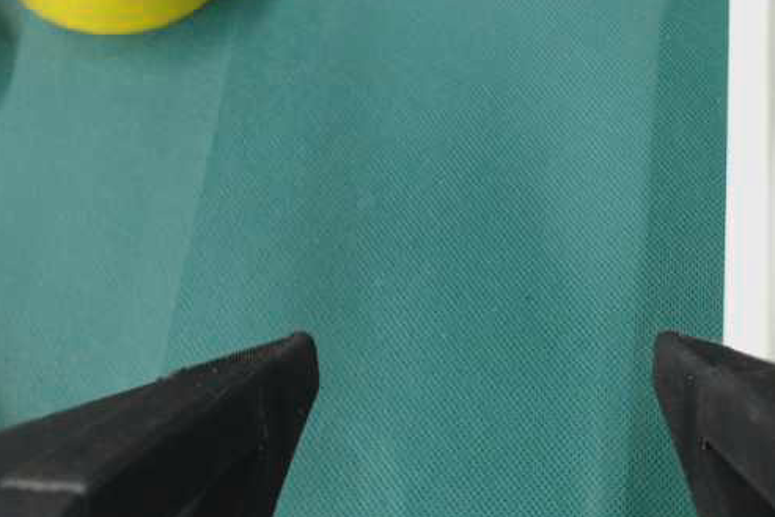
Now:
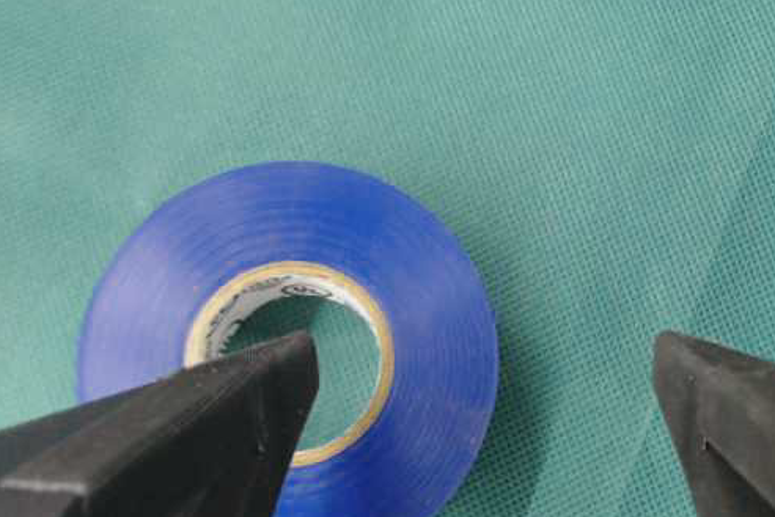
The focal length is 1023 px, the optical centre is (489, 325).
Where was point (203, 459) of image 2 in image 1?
on the gripper
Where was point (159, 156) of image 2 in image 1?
out of view
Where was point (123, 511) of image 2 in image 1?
on the gripper
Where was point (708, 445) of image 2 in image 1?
on the gripper
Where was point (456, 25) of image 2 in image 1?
out of view
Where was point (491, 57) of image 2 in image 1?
out of view
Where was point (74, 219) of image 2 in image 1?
out of view
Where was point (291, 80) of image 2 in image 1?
out of view
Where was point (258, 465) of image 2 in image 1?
on the gripper
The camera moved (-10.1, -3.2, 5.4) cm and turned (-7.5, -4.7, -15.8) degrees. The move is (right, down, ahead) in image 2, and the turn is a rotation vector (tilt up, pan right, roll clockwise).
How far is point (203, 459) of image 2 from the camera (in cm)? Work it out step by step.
Same point in image 1: it moves with the camera, so can't triangulate
Depth by eye ≈ 11.3 cm
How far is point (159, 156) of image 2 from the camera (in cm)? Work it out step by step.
Same point in image 1: out of view, so can't triangulate
Depth by eye ≈ 20.6 cm
